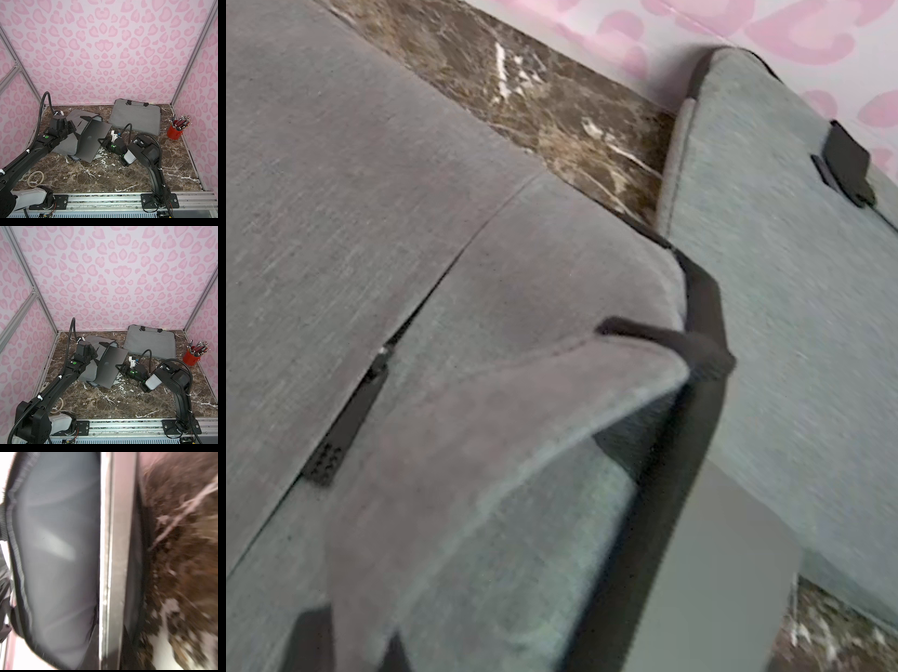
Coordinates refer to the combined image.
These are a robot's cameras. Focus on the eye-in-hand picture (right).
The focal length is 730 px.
How much distance separates the camera from the point at column 434, row 36? Answer in cm. Answer in JSON.
Answer:
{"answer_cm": 43}
Quick one: depth of the point at column 808, row 257? Answer in cm. Answer in JSON.
Answer:
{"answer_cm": 51}
Measure how far the point at column 808, row 257 and the point at column 502, row 59 are from each other. Answer in cm. Answer in JSON.
Answer:
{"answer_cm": 22}
The point at column 857, row 219 or the point at column 502, row 59, farther from camera? Answer in JSON.
Answer:
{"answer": "point at column 857, row 219"}
Along the viewing direction, how far away is the point at column 788, row 259? Answer in cm. Answer in JSON.
Answer:
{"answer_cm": 50}
